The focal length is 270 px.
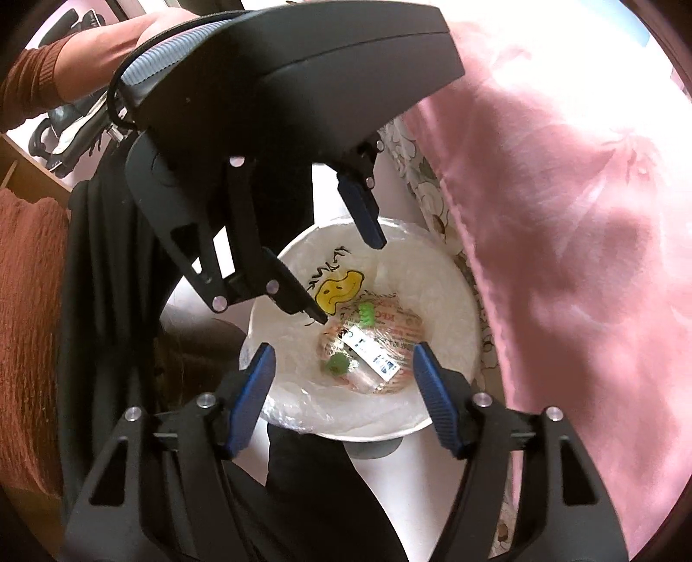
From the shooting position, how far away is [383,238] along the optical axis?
0.175 m

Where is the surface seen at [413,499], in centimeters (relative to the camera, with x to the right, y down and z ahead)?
(15.0, 46.3, 41.1)

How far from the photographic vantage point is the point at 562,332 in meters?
0.085

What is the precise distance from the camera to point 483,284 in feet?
0.475

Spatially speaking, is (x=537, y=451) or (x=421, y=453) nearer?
(x=537, y=451)

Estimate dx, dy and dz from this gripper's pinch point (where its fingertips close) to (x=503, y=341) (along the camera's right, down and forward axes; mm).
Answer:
(93, -2, 4)

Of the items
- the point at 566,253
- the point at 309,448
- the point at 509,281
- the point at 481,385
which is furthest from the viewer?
the point at 309,448

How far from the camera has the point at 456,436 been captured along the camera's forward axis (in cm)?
6.4

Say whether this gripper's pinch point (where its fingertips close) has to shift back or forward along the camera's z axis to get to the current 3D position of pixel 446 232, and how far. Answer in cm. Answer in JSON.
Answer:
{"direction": "forward", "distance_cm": 13.4}

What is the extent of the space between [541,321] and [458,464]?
1.639ft

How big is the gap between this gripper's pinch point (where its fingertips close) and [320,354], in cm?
36.5

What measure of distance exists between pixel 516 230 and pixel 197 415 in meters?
0.150

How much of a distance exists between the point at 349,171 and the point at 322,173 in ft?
1.918

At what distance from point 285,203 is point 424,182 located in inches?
7.32

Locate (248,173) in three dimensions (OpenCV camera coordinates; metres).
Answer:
(-0.039, -0.046, 0.098)

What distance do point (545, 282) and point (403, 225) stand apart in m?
0.192

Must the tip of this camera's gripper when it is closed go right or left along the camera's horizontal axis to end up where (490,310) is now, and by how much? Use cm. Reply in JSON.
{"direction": "right", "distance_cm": 8.7}

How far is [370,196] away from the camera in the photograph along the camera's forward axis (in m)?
0.158

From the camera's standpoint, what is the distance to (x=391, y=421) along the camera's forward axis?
253 mm

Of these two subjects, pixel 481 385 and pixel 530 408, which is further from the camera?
pixel 481 385

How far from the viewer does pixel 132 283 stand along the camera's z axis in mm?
194

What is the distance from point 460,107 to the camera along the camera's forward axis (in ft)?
0.373

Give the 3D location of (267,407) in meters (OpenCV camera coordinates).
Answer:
(-0.071, 0.116, 0.223)

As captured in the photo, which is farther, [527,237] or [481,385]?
[481,385]

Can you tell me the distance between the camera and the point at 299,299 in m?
0.139

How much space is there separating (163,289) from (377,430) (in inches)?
10.54

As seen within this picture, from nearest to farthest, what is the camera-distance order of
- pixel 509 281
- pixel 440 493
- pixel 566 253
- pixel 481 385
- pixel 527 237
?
pixel 566 253, pixel 527 237, pixel 509 281, pixel 481 385, pixel 440 493
